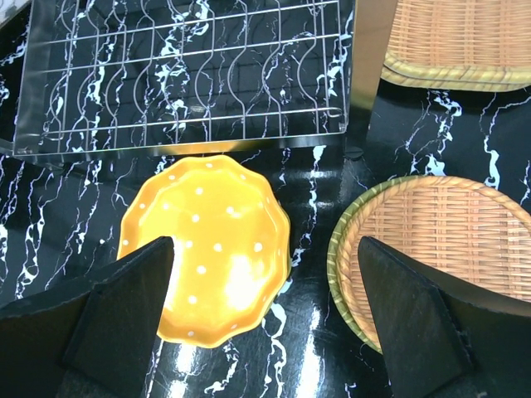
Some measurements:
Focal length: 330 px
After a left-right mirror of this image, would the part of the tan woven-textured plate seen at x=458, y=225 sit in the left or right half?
left
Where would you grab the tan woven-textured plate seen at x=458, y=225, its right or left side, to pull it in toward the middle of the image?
left
